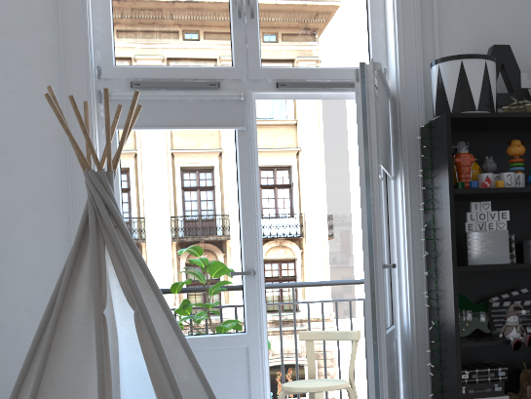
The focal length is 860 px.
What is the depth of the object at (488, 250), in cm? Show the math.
Opposite edges: (467, 247), (509, 247)
Actual size ≈ 17.4 cm
Size in the image = 509 - 467 = 42 px
Distance = focal length × actual size / size in the image = 860 × 17.4 / 42 = 356.3 cm
